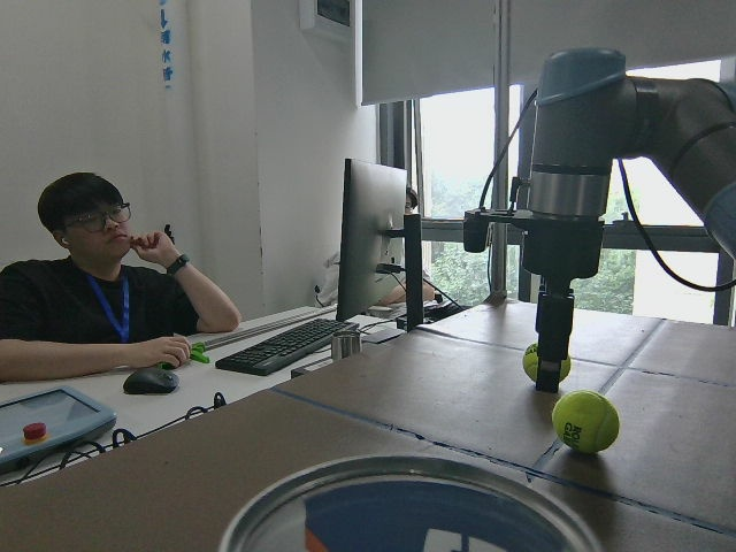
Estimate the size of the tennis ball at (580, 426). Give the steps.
Actual size ≈ 6.5 cm
Edges: (564, 443), (608, 399)
Size in pixels = sqrt((608 - 564)^2 + (443 - 399)^2) = 62 px
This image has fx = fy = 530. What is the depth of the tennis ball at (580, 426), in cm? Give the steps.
Distance from the camera = focal length * actual size / size in pixels = 530 * 6.5 / 62 = 55.6 cm
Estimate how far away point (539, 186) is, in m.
0.507
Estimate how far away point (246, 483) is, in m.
0.527
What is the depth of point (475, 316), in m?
1.229
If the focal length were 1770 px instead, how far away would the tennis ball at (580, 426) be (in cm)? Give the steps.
Distance from the camera = focal length * actual size / size in pixels = 1770 * 6.5 / 62 = 185.6 cm
